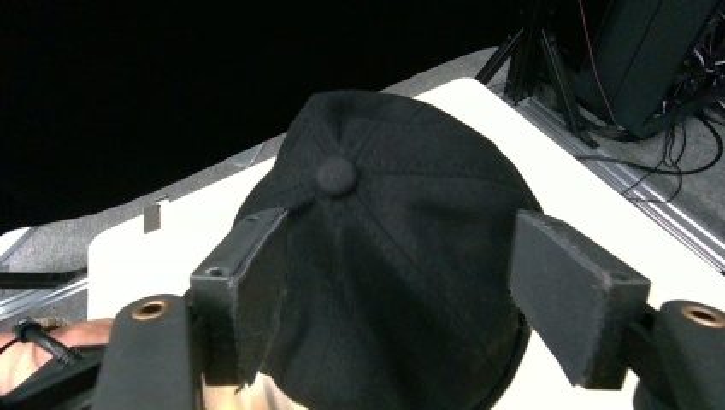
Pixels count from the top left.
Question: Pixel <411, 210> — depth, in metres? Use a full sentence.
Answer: In this image, the depth of pixel <411, 210> is roughly 0.144 m.

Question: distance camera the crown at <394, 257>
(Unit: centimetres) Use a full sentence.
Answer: The depth of the crown at <394, 257> is 14.1 cm.

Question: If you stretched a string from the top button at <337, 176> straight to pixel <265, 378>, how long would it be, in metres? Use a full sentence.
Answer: Measured point to point, the top button at <337, 176> and pixel <265, 378> are 0.288 m apart.

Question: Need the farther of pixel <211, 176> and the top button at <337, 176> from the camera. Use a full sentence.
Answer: Ranking pixel <211, 176> and the top button at <337, 176> by depth, the farther comes out as pixel <211, 176>.

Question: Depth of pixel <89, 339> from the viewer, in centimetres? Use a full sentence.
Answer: Looking through the camera, pixel <89, 339> is about 24.4 cm away.

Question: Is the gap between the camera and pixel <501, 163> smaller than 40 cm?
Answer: Yes

